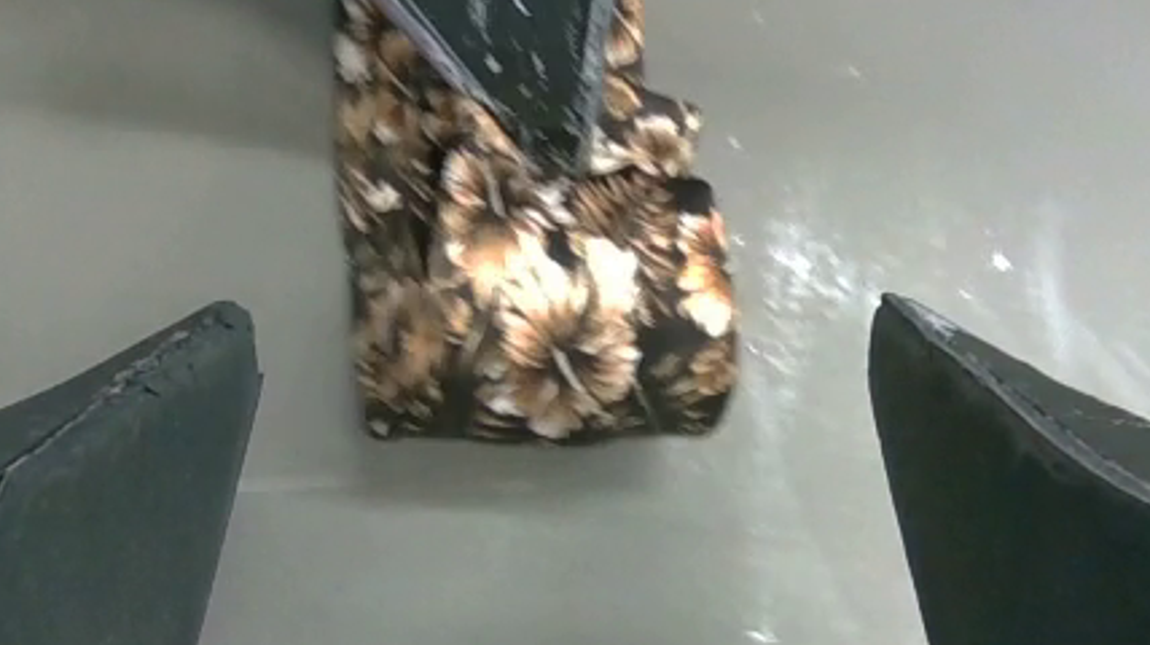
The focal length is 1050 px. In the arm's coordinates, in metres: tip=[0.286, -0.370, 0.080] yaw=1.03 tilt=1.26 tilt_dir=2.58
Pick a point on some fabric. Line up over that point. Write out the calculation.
Fabric: at (527, 310)
Where the gripper would land: (547, 373)
Gap right in the image ~ -0.003 m
Gap up in the image ~ 0.010 m
Image right, in the arm's axes = (cos(yaw), sin(yaw)) = (cos(1.03), sin(1.03)) = (0.515, 0.857)
Image up, in the arm's axes = (-sin(yaw), cos(yaw)) = (-0.857, 0.515)
Move = gap right * image right + gap up * image up = -0.003 * (0.515, 0.857) + 0.010 * (-0.857, 0.515) = (-0.010, 0.003) m
Target = tip + move = (0.286, -0.370) + (-0.010, 0.003) = (0.276, -0.367) m
Length of the move = sqrt((-0.010)**2 + 0.003**2) = 0.010 m
Lined up before the move (within 0.02 m)? 0.010 < 0.02, so yes
